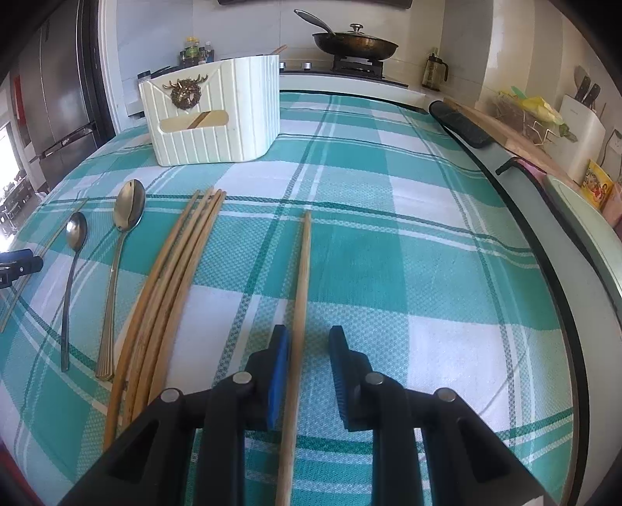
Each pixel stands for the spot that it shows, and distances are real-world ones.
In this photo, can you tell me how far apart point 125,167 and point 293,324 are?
14.36 inches

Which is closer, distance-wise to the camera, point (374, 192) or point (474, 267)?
point (474, 267)

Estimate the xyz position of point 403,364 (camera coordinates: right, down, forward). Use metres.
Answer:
(0.052, 0.051, 0.114)

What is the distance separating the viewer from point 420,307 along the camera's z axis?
0.14 meters

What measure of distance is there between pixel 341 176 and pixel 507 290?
0.19 meters

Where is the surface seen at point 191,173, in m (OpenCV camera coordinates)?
(-0.134, -0.111, 0.238)

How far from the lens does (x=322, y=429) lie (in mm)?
95

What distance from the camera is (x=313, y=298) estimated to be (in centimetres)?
14.1

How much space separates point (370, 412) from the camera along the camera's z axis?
2.55 inches

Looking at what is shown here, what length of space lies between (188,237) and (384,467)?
0.18 meters

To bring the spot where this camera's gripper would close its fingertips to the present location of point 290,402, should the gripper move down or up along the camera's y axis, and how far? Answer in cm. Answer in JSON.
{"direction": "down", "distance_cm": 2.7}

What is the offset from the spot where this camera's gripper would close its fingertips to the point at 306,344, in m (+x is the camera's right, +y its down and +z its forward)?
(-0.001, 0.003, -0.007)

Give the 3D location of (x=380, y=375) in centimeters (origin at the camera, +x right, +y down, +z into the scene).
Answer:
(2.6, 3.8, 7.6)

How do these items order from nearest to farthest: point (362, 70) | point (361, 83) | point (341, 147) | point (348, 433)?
point (348, 433) → point (341, 147) → point (361, 83) → point (362, 70)

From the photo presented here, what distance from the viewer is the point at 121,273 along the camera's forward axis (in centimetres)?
14.6

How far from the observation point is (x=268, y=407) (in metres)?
0.07

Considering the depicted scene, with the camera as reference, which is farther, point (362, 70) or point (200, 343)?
point (362, 70)

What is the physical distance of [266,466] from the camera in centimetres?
8.1

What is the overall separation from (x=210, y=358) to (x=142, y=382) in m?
0.04

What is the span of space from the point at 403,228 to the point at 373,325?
93 millimetres

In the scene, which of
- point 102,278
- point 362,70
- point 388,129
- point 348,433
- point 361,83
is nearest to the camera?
point 348,433

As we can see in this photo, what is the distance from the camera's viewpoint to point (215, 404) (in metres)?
0.06

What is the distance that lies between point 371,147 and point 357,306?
0.805 feet

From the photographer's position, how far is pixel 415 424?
61 millimetres

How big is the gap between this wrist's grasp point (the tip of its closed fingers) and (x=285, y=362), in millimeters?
30

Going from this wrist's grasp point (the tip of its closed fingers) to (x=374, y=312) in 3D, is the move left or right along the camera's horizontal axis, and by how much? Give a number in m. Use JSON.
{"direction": "right", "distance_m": 0.038}

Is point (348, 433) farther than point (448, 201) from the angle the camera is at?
No
